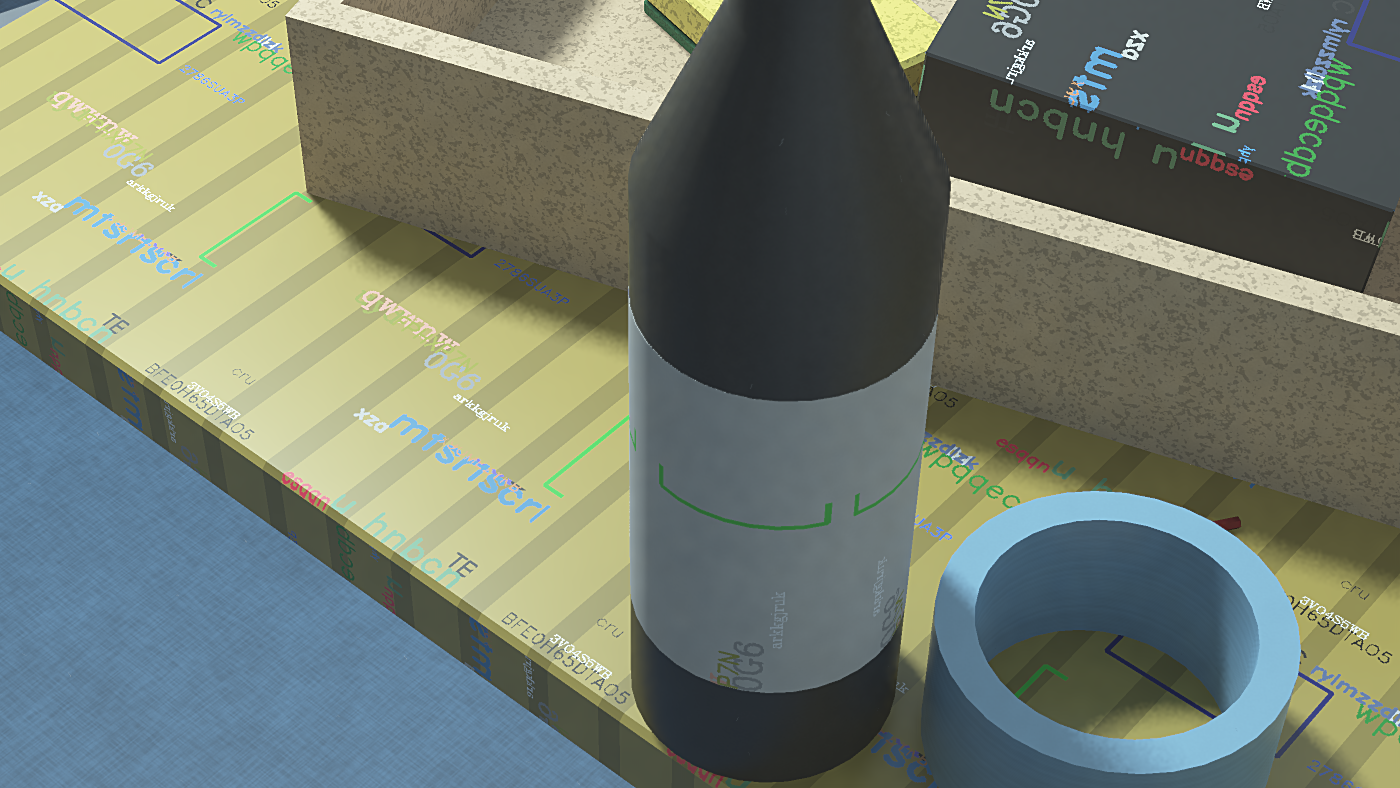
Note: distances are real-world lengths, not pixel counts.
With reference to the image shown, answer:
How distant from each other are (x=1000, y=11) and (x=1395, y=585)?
226 millimetres

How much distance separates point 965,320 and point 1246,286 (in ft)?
0.302

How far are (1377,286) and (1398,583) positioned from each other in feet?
0.418

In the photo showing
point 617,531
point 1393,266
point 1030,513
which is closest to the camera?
point 1030,513

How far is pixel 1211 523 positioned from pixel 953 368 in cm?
12.2

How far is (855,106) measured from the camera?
57.0 cm

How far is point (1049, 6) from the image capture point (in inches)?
33.54

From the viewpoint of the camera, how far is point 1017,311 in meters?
0.789

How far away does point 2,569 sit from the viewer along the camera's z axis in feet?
6.536

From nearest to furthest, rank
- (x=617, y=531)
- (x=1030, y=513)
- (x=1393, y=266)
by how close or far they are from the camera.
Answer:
(x=1030, y=513), (x=617, y=531), (x=1393, y=266)

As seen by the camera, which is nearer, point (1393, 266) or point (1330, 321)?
point (1330, 321)

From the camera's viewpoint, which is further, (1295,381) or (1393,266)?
(1393,266)

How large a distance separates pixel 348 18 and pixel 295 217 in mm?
79

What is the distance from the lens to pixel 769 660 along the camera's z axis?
67.6cm

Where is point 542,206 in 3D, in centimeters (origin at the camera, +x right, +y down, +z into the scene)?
(-5.1, -6.1, 84.2)

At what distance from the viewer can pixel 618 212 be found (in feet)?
2.723

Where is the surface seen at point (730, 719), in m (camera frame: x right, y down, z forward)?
(0.008, 0.088, 0.697)

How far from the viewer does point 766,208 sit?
1.889 feet

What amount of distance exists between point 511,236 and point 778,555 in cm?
24.5

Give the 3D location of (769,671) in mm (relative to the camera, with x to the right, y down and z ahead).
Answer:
(18, 73, 679)

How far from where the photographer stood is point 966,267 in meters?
0.785

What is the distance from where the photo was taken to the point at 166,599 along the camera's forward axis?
77.71 inches
